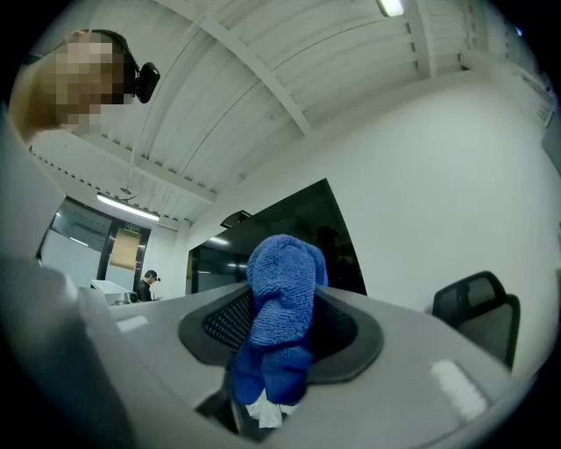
[INFO] depth reading for the spot at <197, 236>: 2248 millimeters
[INFO] the spot at <300, 171> observed depth: 1191 millimeters
[INFO] the spot at <240, 186> depth from viewpoint: 1764 millimeters
